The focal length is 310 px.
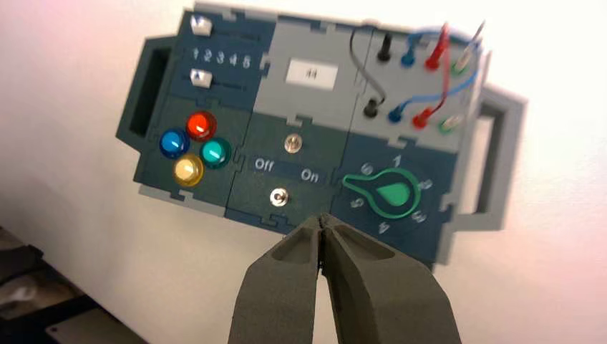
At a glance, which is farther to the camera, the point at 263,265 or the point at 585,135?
the point at 585,135

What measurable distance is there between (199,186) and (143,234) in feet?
0.536

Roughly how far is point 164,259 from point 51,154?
24.0 centimetres

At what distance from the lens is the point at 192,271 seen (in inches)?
15.27

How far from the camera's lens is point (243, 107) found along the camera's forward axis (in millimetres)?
308

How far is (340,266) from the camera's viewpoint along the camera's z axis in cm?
10.3

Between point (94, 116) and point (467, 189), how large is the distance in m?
0.508

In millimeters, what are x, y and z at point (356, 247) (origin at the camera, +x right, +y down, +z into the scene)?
(18, 25, 99)

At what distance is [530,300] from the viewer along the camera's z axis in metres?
0.321

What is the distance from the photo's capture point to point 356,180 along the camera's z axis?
26.1 centimetres

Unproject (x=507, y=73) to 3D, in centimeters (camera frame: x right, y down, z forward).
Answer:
(24.0, -11.3, 35.1)

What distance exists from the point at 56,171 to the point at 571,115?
0.669 meters

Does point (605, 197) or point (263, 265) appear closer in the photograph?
point (263, 265)

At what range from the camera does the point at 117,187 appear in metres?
0.420

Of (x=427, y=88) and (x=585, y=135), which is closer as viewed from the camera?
(x=427, y=88)

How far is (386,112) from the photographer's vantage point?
28.5cm

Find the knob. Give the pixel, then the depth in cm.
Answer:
[390, 194], 25.4 cm

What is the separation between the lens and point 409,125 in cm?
28.0
